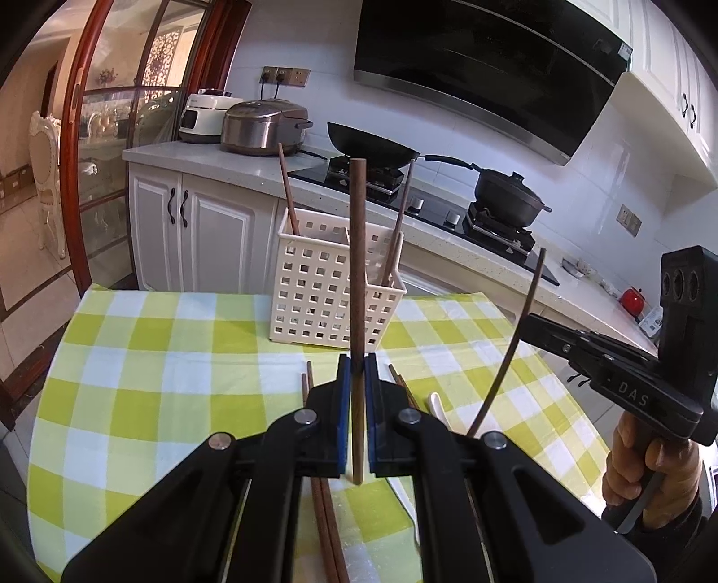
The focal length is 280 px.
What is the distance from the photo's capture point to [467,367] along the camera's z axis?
1.285 ft

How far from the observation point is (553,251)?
0.997 metres

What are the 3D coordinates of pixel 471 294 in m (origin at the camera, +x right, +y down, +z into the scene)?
(0.263, -0.002, 0.602)

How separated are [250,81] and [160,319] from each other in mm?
1324

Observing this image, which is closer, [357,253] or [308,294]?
[357,253]

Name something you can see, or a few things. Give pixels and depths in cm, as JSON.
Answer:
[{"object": "white spoon", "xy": [434, 400], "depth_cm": 30.8}, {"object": "kitchen counter", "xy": [189, 157], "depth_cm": 67.1}, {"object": "brown chopstick", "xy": [358, 251], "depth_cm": 10.6}, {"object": "black pot", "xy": [507, 197], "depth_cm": 67.5}, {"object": "wok", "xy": [373, 146], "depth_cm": 68.5}, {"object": "white perforated basket", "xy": [314, 296], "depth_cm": 30.0}]

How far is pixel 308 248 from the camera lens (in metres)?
0.260

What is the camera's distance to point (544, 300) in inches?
22.19

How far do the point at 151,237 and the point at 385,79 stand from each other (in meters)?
1.098

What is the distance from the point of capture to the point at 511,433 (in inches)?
11.75

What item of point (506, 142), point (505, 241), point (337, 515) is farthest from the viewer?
point (506, 142)

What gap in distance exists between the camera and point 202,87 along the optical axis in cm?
95.2

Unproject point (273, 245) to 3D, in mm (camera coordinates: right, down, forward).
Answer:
(-233, -139, 726)

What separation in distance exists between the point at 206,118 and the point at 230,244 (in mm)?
615

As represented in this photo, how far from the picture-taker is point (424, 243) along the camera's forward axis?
1.919 ft

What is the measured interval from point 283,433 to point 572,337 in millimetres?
169

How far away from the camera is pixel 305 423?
0.248 feet

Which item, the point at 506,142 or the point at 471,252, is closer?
the point at 471,252
